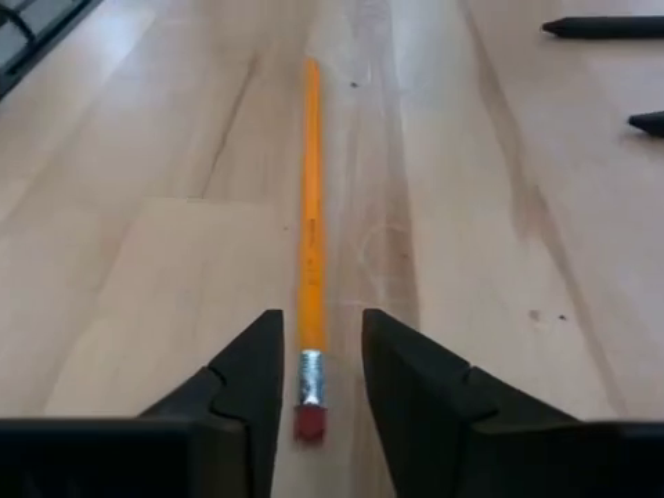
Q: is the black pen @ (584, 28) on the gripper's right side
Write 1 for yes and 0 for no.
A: 1
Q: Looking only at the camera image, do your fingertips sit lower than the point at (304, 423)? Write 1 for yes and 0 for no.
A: 0.
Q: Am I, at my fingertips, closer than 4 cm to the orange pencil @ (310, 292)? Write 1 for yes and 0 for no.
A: 1
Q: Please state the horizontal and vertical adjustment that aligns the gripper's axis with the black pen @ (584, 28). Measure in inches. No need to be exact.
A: Right 6 in; up 3 in.
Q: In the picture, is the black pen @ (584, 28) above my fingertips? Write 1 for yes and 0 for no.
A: 1.
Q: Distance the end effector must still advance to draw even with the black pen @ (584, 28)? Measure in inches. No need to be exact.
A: 7 in.
